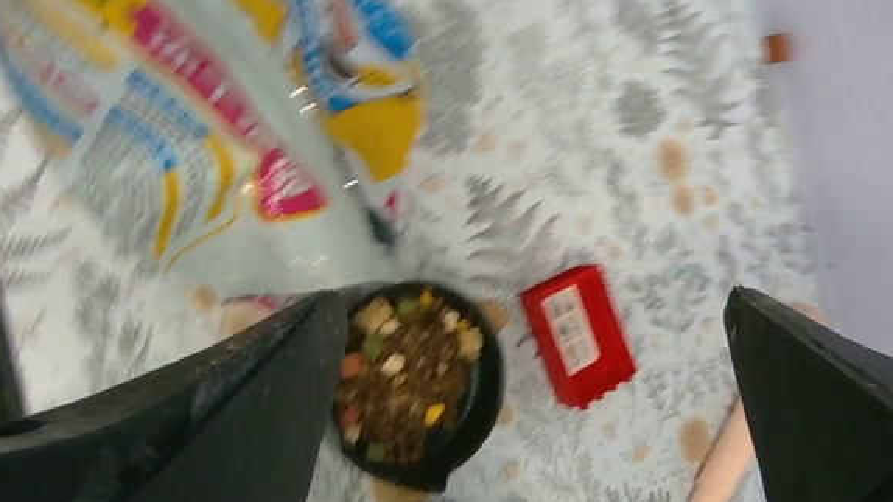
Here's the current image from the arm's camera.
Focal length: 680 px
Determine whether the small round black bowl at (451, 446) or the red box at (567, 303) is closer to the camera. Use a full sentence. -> Of the red box at (567, 303) and the small round black bowl at (451, 446), the one nearer the lens is the small round black bowl.
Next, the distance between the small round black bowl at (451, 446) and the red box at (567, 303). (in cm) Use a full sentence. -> A straight line from the small round black bowl at (451, 446) to the red box at (567, 303) would be 15.0 centimetres long.
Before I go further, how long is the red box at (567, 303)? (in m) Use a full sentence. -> Judging from the image, the red box at (567, 303) is about 0.107 metres long.
